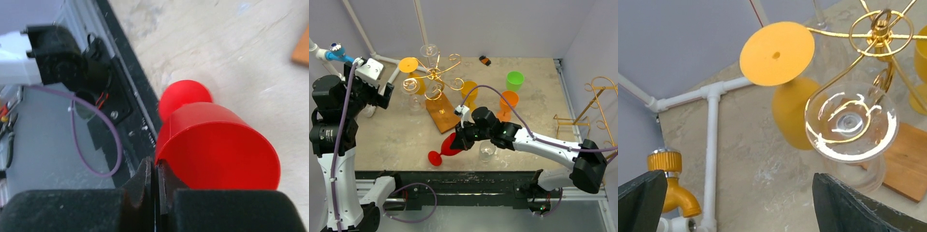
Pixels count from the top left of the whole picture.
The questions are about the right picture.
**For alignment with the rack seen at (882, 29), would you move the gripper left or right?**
right

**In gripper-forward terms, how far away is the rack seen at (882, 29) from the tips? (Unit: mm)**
159mm

